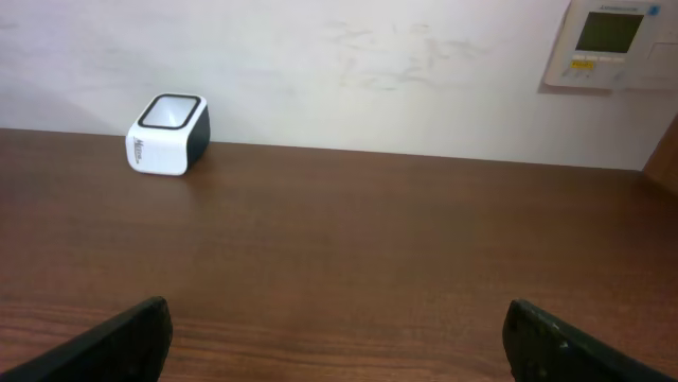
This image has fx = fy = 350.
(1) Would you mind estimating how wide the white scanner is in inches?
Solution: 4.7 in
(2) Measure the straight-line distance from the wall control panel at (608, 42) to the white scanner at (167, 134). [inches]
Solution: 26.9 in
